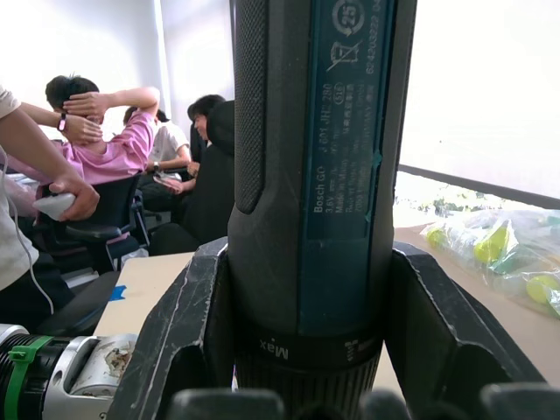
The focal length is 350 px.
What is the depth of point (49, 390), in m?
0.226
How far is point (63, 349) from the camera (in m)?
0.245
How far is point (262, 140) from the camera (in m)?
0.063
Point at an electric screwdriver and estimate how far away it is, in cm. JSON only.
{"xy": [321, 66], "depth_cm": 5.7}
